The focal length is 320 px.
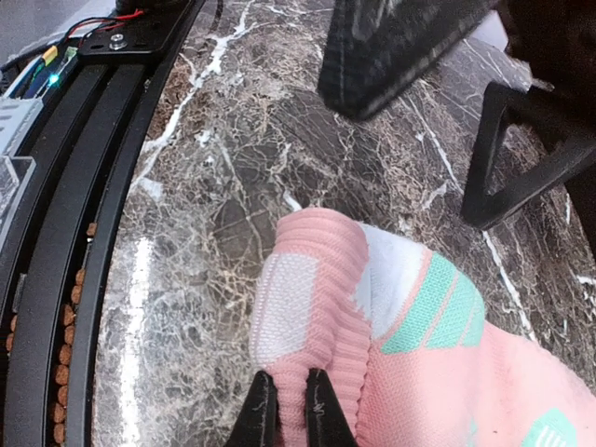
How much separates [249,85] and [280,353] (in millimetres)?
170

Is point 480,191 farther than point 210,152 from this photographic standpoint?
No

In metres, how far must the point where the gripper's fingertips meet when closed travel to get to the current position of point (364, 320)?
0.035

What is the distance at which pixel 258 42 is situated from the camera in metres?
0.230

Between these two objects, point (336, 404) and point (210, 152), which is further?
point (210, 152)

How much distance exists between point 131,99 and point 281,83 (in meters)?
0.099

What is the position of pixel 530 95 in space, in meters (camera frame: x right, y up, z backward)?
(0.114, 0.061, -0.112)

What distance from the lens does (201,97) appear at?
18.1 cm

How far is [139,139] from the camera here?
0.507ft

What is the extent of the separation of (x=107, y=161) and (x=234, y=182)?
0.069 meters

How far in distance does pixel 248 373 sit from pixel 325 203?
8.7 cm

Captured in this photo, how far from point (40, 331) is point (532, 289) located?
25.7cm

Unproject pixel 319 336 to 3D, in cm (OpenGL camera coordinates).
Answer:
(0.9, -3.3, -8.9)

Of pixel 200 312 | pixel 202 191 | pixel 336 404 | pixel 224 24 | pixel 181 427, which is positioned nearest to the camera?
pixel 336 404

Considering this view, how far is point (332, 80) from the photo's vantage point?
0.061 meters

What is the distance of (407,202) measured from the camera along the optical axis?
168 millimetres

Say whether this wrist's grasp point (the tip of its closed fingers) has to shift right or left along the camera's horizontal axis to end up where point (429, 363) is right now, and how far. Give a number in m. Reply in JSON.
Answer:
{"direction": "right", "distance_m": 0.053}

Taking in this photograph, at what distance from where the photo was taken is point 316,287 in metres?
0.094

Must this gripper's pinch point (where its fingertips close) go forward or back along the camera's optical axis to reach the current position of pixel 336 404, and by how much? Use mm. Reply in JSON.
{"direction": "back", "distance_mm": 22}

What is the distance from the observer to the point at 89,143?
0.146 meters

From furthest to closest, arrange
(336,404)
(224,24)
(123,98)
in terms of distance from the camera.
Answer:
1. (224,24)
2. (123,98)
3. (336,404)

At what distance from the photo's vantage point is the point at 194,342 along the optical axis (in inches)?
4.33

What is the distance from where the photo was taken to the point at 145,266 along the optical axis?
0.121 metres

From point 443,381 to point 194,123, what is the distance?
0.174 meters

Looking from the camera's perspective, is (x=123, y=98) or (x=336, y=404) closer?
(x=336, y=404)

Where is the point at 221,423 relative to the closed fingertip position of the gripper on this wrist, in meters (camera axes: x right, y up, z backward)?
(-0.025, -0.019, -0.003)

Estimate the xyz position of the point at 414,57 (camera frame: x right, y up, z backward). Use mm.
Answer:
(22, 29, -48)
